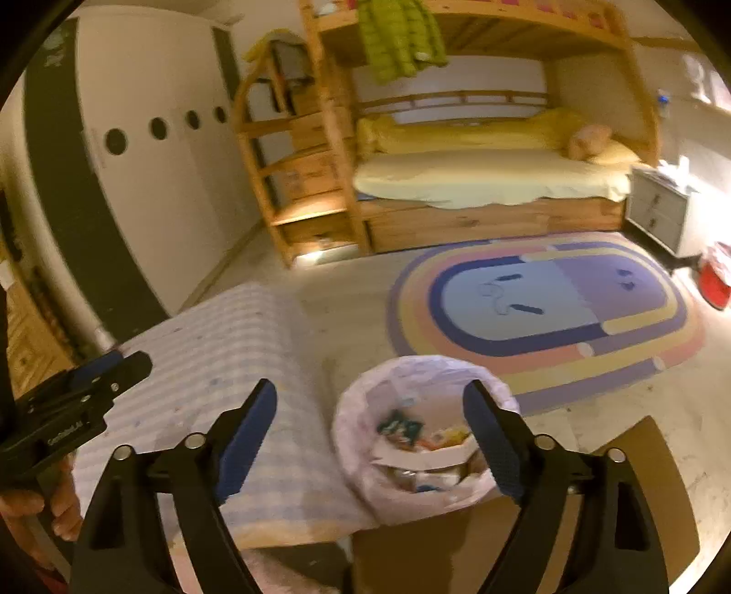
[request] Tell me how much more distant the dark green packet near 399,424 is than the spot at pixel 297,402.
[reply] 160 mm.
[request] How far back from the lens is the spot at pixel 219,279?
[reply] 1686 mm.
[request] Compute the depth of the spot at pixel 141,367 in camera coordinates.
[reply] 139 mm.
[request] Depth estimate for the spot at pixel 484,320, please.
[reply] 889 mm.
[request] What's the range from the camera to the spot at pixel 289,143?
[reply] 2285 mm.
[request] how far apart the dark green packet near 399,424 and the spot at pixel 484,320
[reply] 535 mm.
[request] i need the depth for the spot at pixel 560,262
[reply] 1026 mm.
